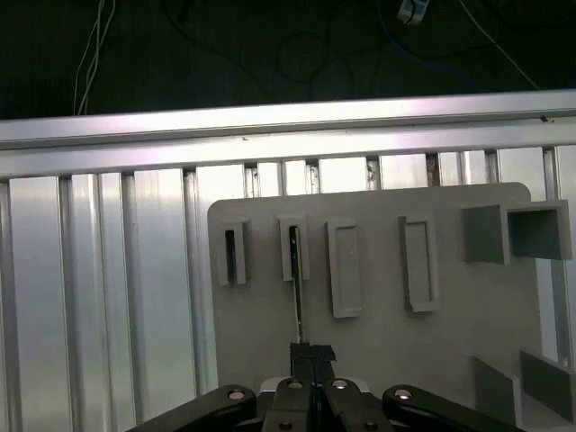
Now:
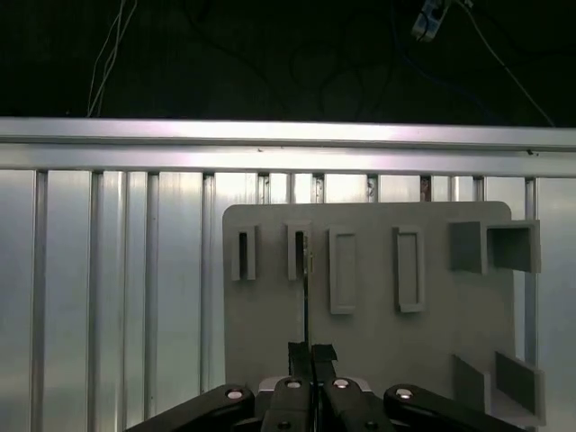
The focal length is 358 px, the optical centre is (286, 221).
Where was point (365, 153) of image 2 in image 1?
[362, 134]
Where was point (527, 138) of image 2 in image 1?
[541, 103]
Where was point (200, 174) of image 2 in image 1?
[179, 170]
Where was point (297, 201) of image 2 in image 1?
[290, 192]
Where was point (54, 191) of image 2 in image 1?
[18, 201]
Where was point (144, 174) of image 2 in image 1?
[117, 175]
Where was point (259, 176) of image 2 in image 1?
[246, 168]
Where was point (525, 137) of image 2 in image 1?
[538, 103]
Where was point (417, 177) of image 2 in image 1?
[422, 156]
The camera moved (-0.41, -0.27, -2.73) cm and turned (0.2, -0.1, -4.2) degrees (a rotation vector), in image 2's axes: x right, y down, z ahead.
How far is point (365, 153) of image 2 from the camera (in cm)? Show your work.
Match in image 1: (362, 134)
Lens distortion: small
Without the rotation = (362, 134) rotated by (-0.2, 0.1, 4.2) degrees = (369, 141)
Parallax in y = 141 - 153 = -12 px
Pixels from centre = 141 - 221 = -80 px
Depth = (focal length · move down - pixels from centre · move ahead) / parallax = (358 · (-0.27) - (-80) · (-2.73)) / (-12) = (-96.66 - 218.4) / (-12) = -315.06 / (-12) = 26.3 cm
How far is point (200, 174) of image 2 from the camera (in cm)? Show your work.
Match in image 1: (179, 170)
Lens distortion: small
Without the rotation = (179, 170) rotated by (-0.2, 0.1, 4.2) degrees = (184, 164)
Parallax in x = 184 - 200 = -16 px
Pixels from centre = 184 - 286 = -102 px
Depth = (focal length · move right - pixels from centre · move ahead) / parallax = (358 · (-0.41) - (-102) · (-2.73)) / (-16) = (-146.78 - 278.46) / (-16) = -425.24 / (-16) = 26.6 cm
